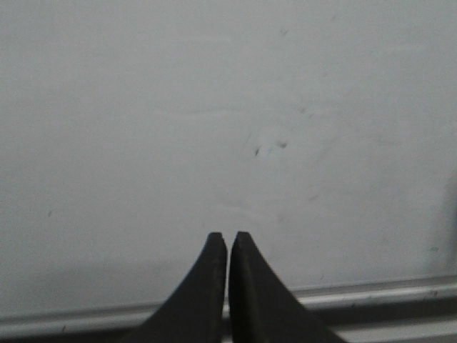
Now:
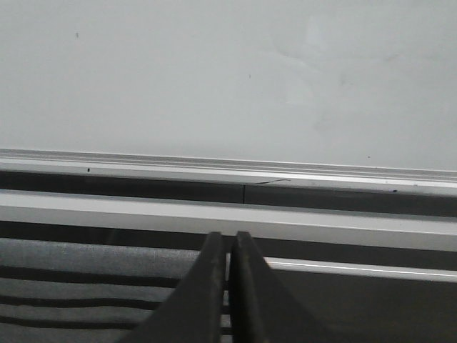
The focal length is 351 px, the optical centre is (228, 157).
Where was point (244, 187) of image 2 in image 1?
hidden
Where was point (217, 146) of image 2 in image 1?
hidden
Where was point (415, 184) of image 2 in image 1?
[370, 296]
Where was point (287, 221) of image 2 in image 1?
out of view
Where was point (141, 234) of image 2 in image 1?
out of view
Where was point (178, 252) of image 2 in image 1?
out of view
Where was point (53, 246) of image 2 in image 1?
out of view
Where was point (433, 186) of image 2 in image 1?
[386, 295]
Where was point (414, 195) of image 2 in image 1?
[372, 306]
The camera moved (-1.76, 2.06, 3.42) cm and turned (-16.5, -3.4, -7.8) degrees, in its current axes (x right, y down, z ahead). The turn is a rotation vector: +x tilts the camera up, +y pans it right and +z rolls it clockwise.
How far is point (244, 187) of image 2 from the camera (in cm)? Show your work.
Same point in image 1: hidden, so can't triangulate
Depth ≈ 26.8 cm
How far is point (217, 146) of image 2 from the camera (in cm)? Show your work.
Same point in image 1: hidden, so can't triangulate
Depth ≈ 24.6 cm
